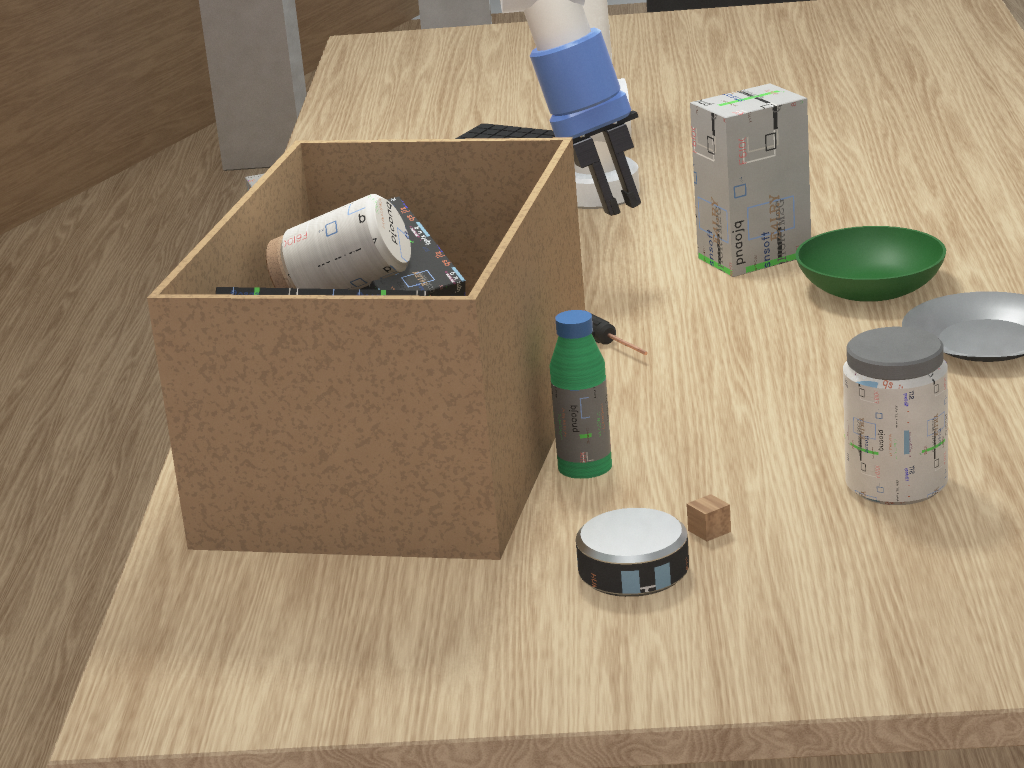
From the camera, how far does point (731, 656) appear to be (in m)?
1.568

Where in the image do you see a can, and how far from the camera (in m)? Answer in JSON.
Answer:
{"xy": [632, 552], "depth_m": 1.647}

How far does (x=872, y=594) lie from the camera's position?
64.22 inches

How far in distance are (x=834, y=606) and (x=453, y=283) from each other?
0.457 m

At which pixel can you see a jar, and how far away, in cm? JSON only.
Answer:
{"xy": [895, 415], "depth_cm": 171.7}

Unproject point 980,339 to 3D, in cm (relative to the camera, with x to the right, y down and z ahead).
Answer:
(43.0, -4.1, 202.7)

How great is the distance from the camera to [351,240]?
1.851m

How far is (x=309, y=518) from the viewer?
68.84 inches

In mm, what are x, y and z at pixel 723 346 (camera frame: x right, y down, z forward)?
(198, -35, 2071)

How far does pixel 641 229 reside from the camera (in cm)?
237.6

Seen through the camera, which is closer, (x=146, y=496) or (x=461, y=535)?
(x=461, y=535)

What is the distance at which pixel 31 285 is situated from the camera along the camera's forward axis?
15.607 feet

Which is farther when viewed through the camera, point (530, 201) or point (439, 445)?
point (530, 201)

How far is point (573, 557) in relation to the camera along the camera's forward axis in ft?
5.645

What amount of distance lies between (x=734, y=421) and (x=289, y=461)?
0.415 m

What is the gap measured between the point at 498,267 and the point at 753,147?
55.9cm

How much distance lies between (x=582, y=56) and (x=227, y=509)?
1.970 ft

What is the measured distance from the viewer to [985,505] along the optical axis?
1743mm

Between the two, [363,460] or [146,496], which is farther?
[146,496]
